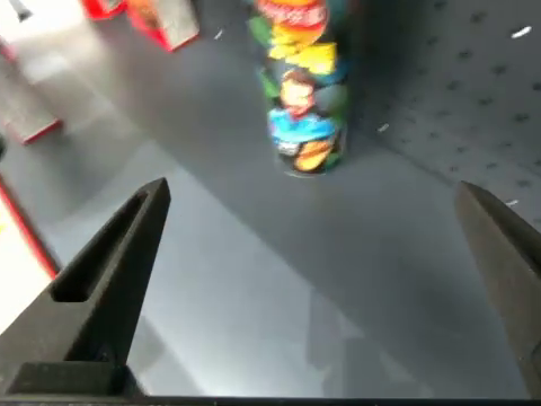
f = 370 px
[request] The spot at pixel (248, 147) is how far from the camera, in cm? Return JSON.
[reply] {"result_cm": 40.5}
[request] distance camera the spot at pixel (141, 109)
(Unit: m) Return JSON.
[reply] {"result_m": 0.454}
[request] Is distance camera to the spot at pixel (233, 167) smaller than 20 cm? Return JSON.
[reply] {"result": false}
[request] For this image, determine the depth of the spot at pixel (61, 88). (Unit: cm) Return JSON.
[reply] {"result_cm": 48.5}
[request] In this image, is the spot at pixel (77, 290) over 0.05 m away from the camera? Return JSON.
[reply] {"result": true}
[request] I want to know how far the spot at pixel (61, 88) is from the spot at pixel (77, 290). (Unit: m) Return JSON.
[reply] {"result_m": 0.490}
